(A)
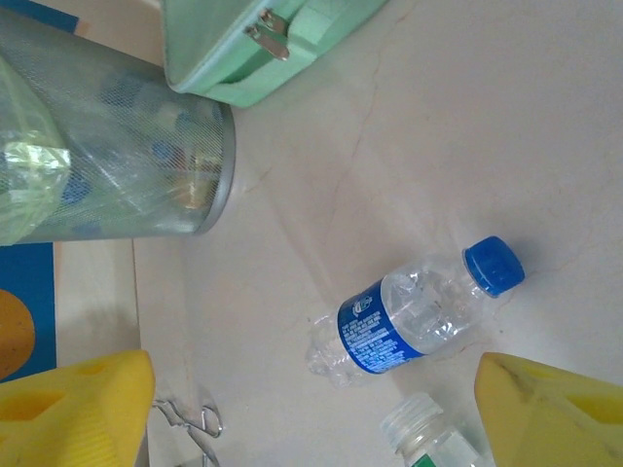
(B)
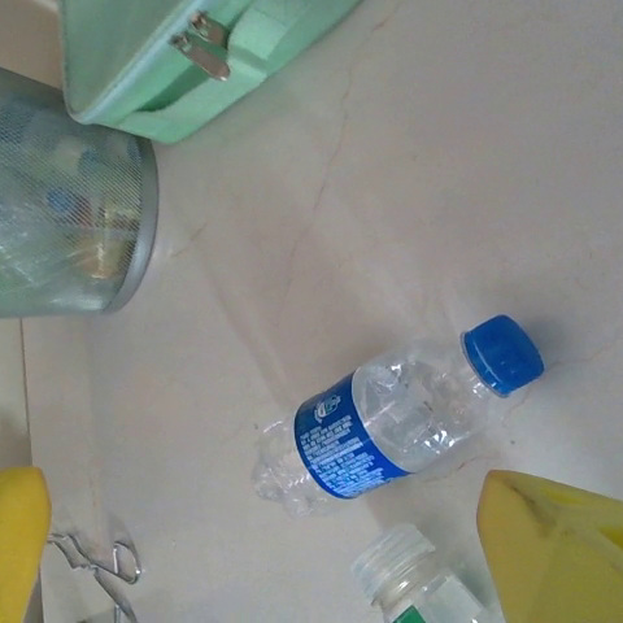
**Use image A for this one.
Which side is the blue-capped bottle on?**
right

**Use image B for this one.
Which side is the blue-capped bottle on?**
right

